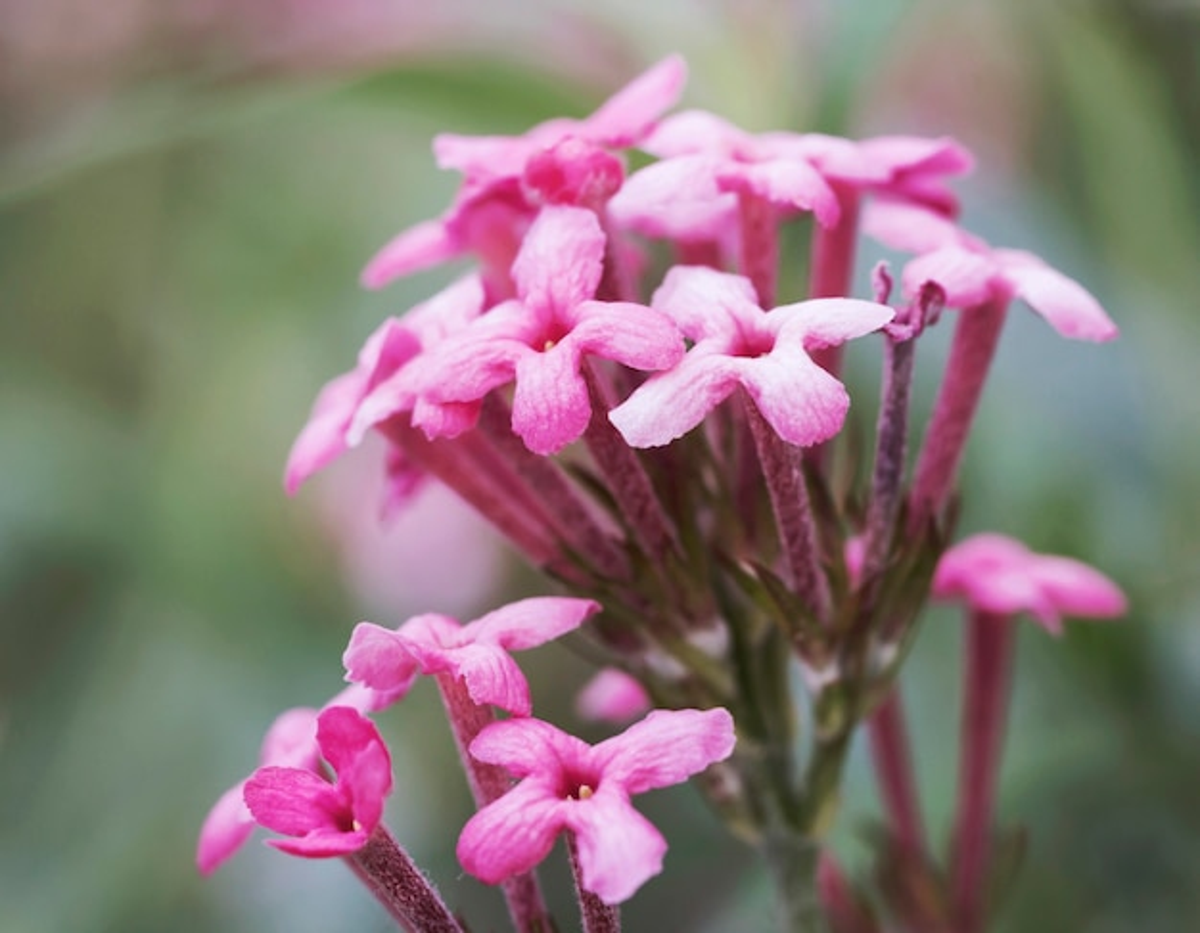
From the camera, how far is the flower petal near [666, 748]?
8.1 centimeters
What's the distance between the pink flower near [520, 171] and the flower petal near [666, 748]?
2.8 centimeters
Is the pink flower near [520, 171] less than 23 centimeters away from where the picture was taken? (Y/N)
Y
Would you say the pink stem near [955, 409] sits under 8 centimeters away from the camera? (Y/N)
N
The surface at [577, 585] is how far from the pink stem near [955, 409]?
1.9 centimeters
